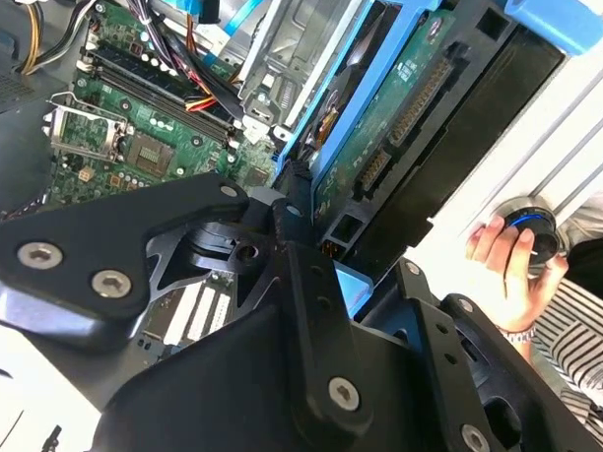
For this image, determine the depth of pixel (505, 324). 18.2 in
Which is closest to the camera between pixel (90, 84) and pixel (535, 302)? pixel (90, 84)
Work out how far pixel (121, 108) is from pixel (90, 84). 1.4 in
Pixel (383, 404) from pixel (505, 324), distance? 18.1 in
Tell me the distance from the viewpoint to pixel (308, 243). 4.3 in
